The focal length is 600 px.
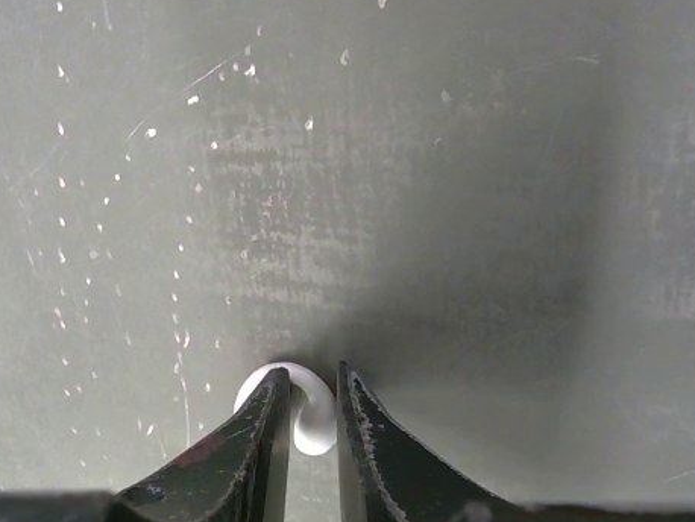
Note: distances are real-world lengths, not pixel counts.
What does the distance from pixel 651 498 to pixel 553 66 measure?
0.306ft

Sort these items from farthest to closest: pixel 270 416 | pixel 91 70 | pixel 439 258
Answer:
pixel 91 70 → pixel 439 258 → pixel 270 416

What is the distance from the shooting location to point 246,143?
0.14 metres

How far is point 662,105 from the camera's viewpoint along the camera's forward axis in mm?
105

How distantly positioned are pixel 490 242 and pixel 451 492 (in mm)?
62

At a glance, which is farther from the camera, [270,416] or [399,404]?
[399,404]

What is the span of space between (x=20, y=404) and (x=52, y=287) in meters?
0.06

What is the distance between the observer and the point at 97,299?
0.577ft

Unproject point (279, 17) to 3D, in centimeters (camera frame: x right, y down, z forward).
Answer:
(-1.4, -5.1, 12.7)

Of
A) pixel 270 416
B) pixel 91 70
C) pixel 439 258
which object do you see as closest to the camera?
pixel 270 416

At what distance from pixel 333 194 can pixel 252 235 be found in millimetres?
25

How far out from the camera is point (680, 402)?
0.12 m

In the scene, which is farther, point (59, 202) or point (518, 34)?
point (59, 202)

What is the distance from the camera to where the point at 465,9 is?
0.11 metres

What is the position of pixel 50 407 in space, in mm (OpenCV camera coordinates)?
(-105, 52, 203)

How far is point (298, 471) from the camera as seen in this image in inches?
6.53

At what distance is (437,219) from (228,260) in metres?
0.06

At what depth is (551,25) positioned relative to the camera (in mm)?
108

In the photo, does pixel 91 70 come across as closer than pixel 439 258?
No

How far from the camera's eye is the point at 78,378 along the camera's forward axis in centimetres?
19.2

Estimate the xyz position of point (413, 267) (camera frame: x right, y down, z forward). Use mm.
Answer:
(15, 2, 133)

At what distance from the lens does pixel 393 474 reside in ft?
0.27
